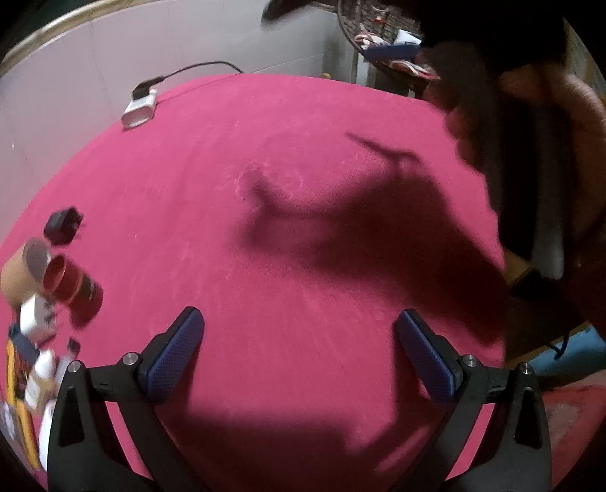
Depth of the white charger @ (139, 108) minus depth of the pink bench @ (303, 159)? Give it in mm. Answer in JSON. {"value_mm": 55}
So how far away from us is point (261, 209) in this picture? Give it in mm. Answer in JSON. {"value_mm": 160}
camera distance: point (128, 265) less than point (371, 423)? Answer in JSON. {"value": false}
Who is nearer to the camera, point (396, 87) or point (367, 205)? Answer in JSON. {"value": "point (367, 205)"}
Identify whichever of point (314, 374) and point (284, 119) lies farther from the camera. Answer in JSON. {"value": "point (284, 119)"}
